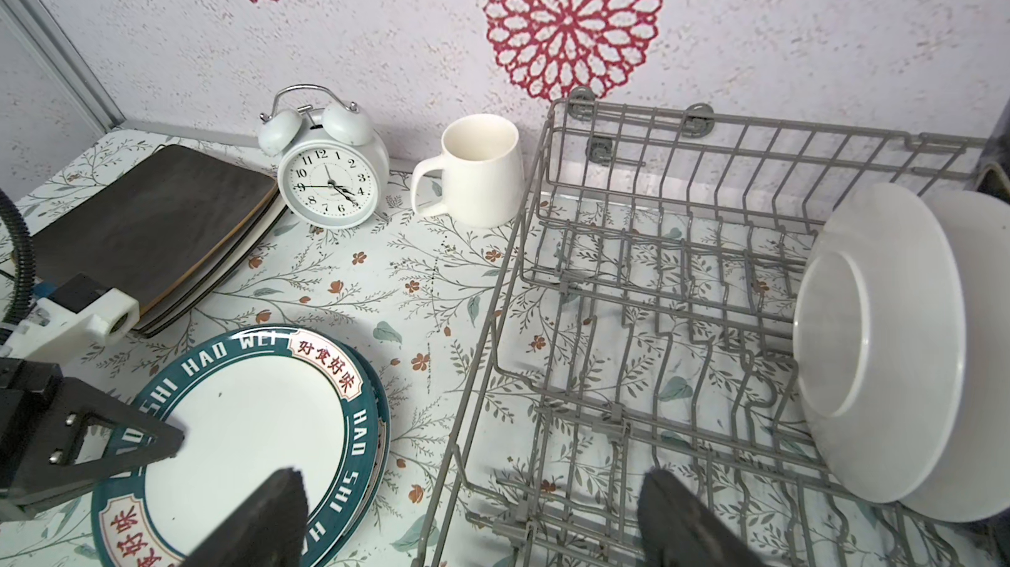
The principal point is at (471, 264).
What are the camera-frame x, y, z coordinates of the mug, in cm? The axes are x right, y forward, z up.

(0.7, 41.4, 8.3)

